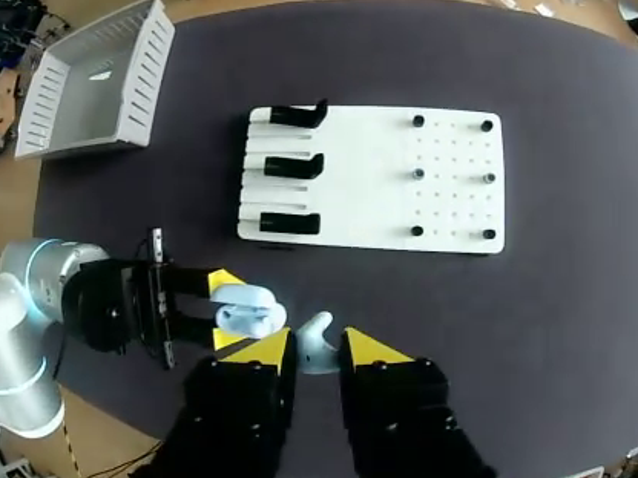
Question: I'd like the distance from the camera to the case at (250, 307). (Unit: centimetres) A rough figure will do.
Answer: 23 centimetres.

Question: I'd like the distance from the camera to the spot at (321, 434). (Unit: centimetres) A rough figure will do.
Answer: 35 centimetres.

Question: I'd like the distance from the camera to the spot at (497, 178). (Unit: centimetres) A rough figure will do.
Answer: 31 centimetres.

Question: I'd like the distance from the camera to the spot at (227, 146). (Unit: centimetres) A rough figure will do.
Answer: 38 centimetres.

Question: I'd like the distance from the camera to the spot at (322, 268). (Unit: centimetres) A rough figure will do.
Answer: 35 centimetres.

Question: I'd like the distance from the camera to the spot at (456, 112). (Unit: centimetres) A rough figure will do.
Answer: 32 centimetres.

